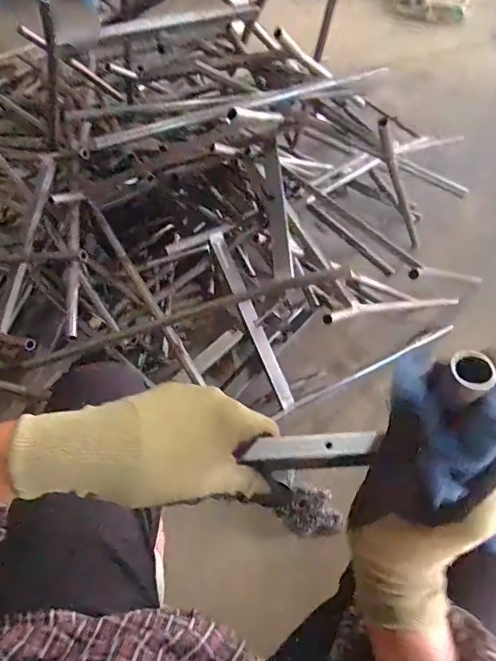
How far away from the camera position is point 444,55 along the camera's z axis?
184.1 cm

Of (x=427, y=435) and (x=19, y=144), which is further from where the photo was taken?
(x=19, y=144)

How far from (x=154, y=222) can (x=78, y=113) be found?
0.28 meters

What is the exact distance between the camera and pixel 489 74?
1893mm

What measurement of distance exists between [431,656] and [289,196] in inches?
31.64

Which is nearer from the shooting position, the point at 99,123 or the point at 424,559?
the point at 424,559

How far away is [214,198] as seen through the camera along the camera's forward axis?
1084mm

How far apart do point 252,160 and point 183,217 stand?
281 mm

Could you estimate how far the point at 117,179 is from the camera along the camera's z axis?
1.00m

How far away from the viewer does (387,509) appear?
0.24 meters

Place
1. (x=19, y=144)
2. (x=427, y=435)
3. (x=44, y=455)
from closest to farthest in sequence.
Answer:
1. (x=427, y=435)
2. (x=44, y=455)
3. (x=19, y=144)

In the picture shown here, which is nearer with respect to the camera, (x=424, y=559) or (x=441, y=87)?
(x=424, y=559)

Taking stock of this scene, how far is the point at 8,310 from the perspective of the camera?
0.87 meters

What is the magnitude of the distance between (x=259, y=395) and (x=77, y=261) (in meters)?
0.46

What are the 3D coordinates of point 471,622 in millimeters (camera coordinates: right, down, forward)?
(157, 206, 300)

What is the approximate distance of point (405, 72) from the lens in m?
1.68

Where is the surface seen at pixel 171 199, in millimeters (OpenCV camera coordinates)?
(-190, -325, 1053)

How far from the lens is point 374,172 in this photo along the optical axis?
1.25m

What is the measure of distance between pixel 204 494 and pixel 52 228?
33.52 inches

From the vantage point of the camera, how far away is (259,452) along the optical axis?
27.2cm

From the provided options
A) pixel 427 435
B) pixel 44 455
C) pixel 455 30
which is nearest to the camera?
pixel 427 435

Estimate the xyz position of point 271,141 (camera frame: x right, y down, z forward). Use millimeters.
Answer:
(48, -389, 875)

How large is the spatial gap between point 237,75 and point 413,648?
1.11 m
